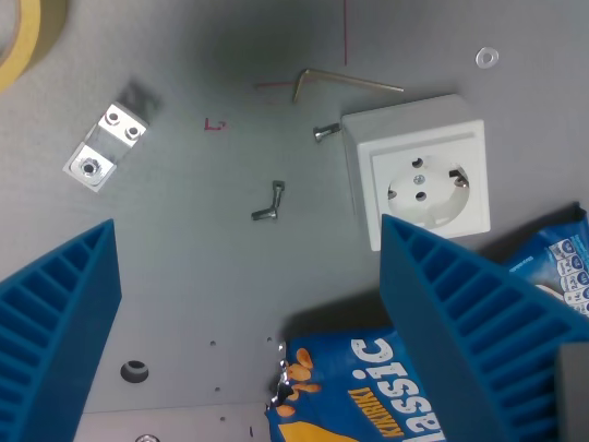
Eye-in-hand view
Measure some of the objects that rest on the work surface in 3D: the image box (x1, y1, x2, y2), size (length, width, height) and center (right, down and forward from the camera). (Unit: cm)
- white power socket: [342, 95, 490, 251], [6.4, 6.1, 5.1], [6.1, -2.9, 35.9] cm

